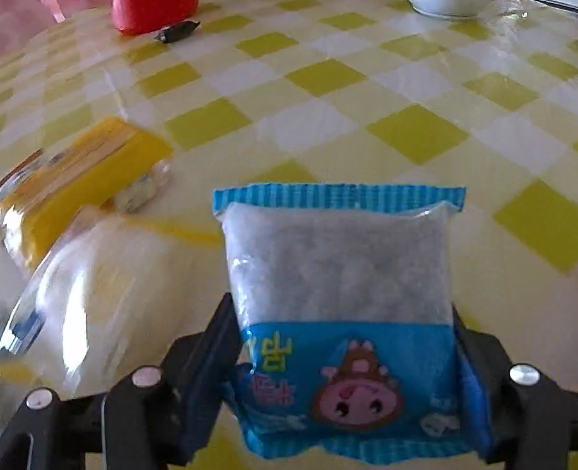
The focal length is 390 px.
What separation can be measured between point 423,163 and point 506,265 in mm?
86

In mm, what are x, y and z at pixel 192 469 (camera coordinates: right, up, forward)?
(-39, -90, 127)

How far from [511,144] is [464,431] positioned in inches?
8.62

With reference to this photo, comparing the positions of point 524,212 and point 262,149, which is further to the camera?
point 262,149

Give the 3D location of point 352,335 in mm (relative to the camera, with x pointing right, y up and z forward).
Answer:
(14, -23, 88)

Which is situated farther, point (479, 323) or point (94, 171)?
point (94, 171)

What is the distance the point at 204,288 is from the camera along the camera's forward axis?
0.602ft

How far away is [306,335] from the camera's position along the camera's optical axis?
0.294ft

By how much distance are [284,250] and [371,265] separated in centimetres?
2.3

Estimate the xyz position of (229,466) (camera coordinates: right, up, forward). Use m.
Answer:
(-0.025, -0.087, 0.127)

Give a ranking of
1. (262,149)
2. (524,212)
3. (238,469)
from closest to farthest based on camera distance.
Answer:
1. (238,469)
2. (524,212)
3. (262,149)

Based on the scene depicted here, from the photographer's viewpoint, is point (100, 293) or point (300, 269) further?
point (100, 293)

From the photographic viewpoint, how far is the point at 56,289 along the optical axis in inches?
5.57

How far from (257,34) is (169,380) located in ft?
1.377

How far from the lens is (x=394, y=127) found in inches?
10.04

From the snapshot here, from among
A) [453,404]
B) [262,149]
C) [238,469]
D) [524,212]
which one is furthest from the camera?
[262,149]

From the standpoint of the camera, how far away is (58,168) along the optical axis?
7.84 inches

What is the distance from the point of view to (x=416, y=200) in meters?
0.114

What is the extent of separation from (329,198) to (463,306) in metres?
0.091

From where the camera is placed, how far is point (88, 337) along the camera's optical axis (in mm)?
128

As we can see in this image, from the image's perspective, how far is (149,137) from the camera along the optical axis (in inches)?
8.72

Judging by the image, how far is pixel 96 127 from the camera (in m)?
0.226

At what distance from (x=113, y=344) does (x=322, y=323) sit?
85 millimetres
